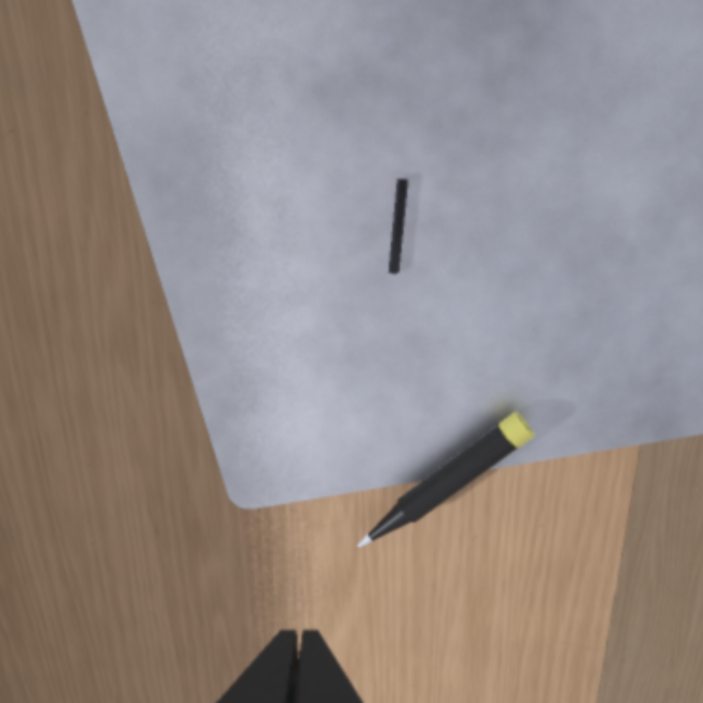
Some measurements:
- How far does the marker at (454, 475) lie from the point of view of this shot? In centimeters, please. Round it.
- That's 39 cm.
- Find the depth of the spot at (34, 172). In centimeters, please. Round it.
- That's 35 cm.
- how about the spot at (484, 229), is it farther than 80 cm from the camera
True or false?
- false
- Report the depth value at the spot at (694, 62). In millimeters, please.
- Estimated at 332 mm.
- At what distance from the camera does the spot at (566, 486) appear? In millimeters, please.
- Around 415 mm.
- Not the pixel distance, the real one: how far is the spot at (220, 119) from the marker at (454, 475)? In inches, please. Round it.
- roughly 9 in
